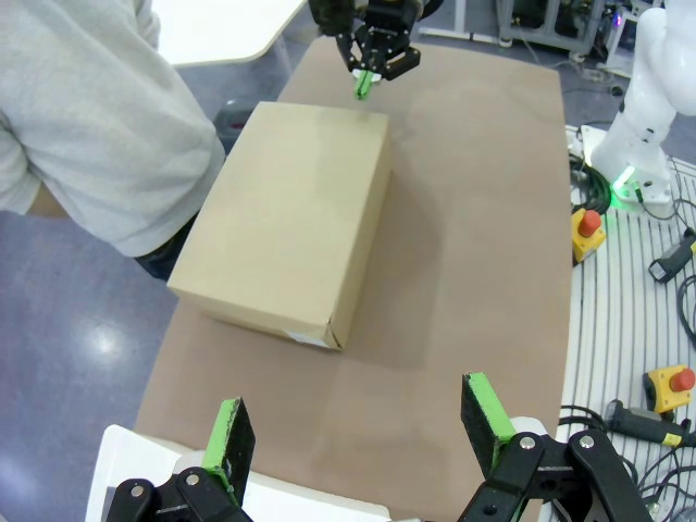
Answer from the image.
From where the picture was taken, the spot at 20,337 is about 1.7 m away.
Between the spot at 617,413 and the spot at 574,58, the distance is 2.4 m.
When the spot at 574,58 and the spot at 94,500 are compared by distance to the camera, the closer is the spot at 94,500.
Between the spot at 84,336 and the spot at 630,387, the lens is nearest to the spot at 630,387.
